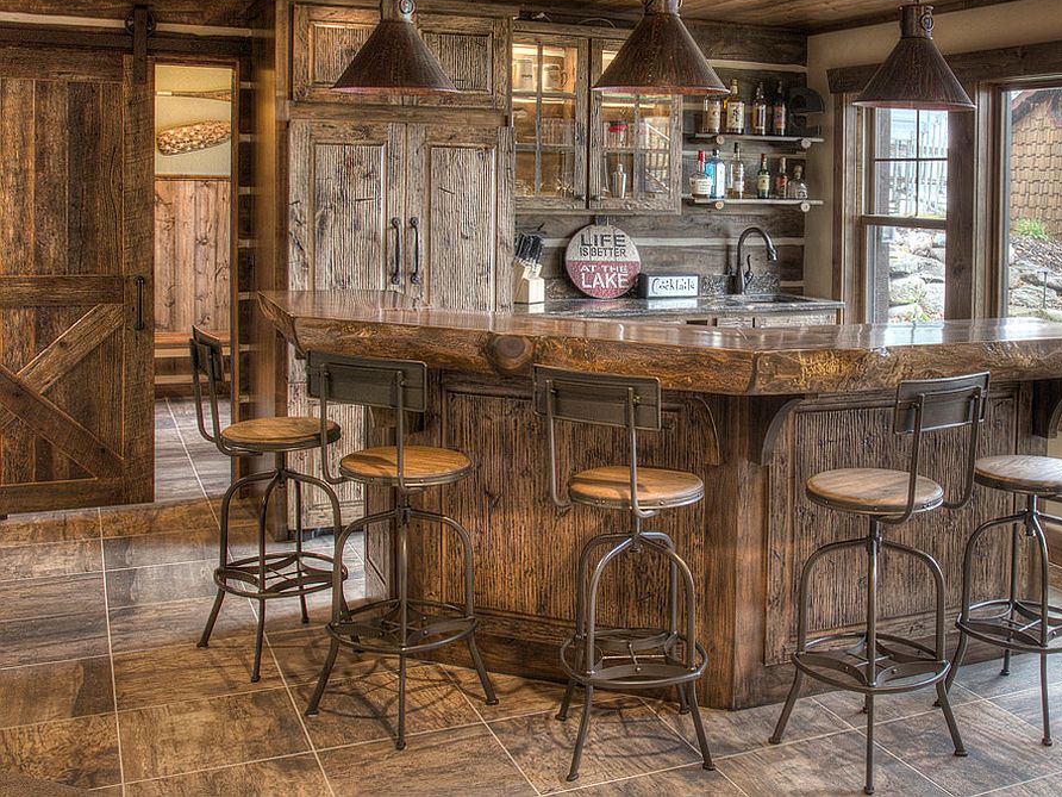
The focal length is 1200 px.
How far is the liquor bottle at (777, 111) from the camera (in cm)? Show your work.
Edges: (778, 80), (778, 136)
Physical size: about 32.5 cm
Apparent size = 136 - 80 = 56 px
Depth = focal length * physical size / apparent size = 1200 * 32.5 / 56 = 696.4 cm
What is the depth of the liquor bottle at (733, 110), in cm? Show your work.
Edges: (733, 78), (735, 134)
Physical size: about 31.9 cm
Apparent size = sqrt((735 - 733)^2 + (134 - 78)^2) = 56 px
Depth = focal length * physical size / apparent size = 1200 * 31.9 / 56 = 683.6 cm
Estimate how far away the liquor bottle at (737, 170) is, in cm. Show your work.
Edges: (739, 143), (737, 199)
Physical size: about 32.5 cm
Apparent size = sqrt((739 - 737)^2 + (199 - 143)^2) = 56 px
Depth = focal length * physical size / apparent size = 1200 * 32.5 / 56 = 696.4 cm
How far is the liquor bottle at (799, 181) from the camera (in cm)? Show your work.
Edges: (797, 162), (797, 200)
Physical size: about 22.0 cm
Apparent size = 200 - 162 = 38 px
Depth = focal length * physical size / apparent size = 1200 * 22.0 / 38 = 694.7 cm
